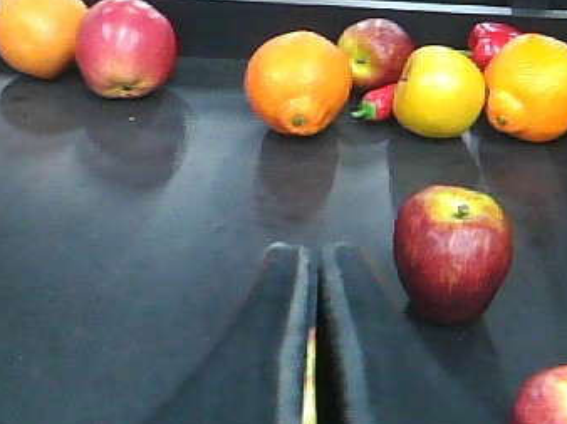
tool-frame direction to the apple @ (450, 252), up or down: down
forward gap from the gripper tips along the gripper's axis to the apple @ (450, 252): 325 millimetres
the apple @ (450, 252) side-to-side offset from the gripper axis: right 82 millimetres
